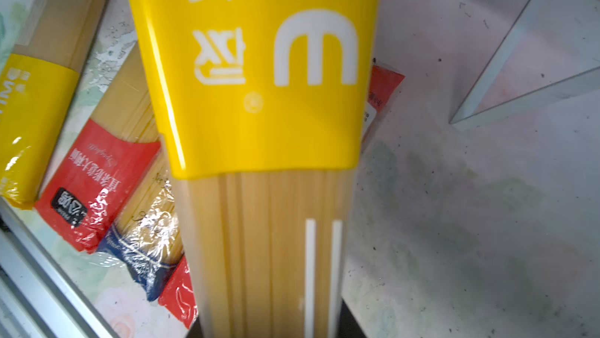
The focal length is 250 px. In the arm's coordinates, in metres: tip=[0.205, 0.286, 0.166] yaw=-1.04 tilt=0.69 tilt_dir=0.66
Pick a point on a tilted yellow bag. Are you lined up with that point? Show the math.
Tilted yellow bag: at (254, 65)
Going straight down, the gripper lands at: (284, 232)
Gap right in the picture ≈ 0.003 m
Gap up in the picture ≈ 0.053 m
Picture right, in the arm's axes = (cos(yaw), sin(yaw)) = (cos(-1.04), sin(-1.04)) = (0.506, -0.862)
Picture up, in the arm's axes = (-sin(yaw), cos(yaw)) = (0.862, 0.506)
Move = gap right × picture right + gap up × picture up = 0.003 × (0.506, -0.862) + 0.053 × (0.862, 0.506) = (0.047, 0.024) m
Goal = tip + move = (0.205, 0.286) + (0.047, 0.024) = (0.252, 0.310) m
Length of the move = √(0.047² + 0.024²) = 0.053 m
Lined up (within 0.02 m)? 0.053 ≥ 0.02, so no
